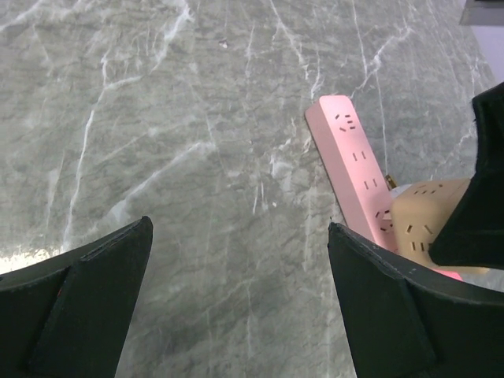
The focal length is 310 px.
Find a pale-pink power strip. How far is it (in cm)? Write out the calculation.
Position in the image: (359, 185)
Edges: (331, 184), (379, 166)
Size in the image = √((379 − 331)² + (184 − 166)²) = 51 px
Actual size ≈ 4.9 cm
Depth = focal length × actual size / size in the image = 310 × 4.9 / 51 = 29.8 cm
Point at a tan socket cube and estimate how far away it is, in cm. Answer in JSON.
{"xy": [422, 209], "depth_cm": 21.9}
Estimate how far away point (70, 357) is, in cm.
8.5
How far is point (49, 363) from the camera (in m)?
0.077
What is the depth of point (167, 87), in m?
0.245
